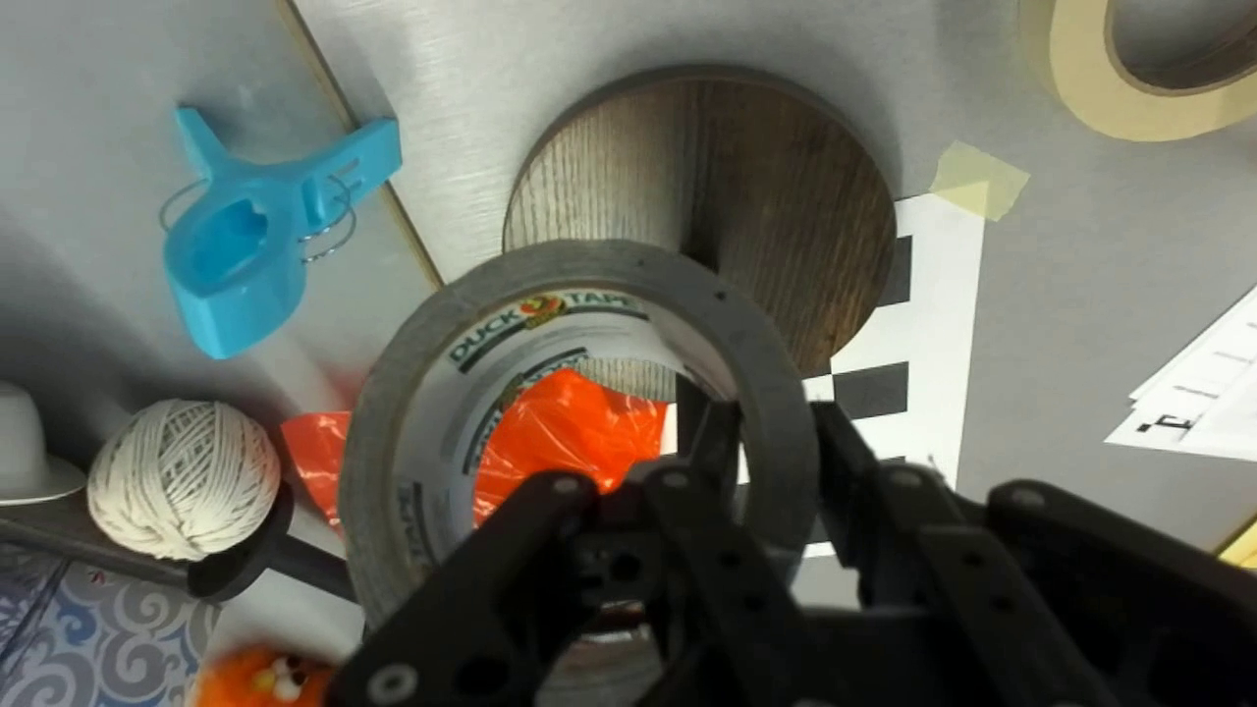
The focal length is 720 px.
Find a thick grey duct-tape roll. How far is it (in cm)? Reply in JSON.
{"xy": [565, 302], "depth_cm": 17.4}
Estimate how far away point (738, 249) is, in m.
0.318
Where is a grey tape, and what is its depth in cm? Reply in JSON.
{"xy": [617, 266], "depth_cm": 16.9}
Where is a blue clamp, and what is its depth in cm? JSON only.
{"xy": [268, 204], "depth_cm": 23.4}
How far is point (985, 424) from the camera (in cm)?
42.2
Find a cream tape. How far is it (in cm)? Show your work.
Position in the image: (979, 183)
Edges: (964, 208), (990, 155)
Size in the image = √((990 - 964)² + (208 - 155)²) = 59 px
Physical size ≈ 2.5 cm
Depth = focal length · physical size / size in the image = 720 · 2.5 / 59 = 30.5 cm
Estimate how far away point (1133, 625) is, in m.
0.102
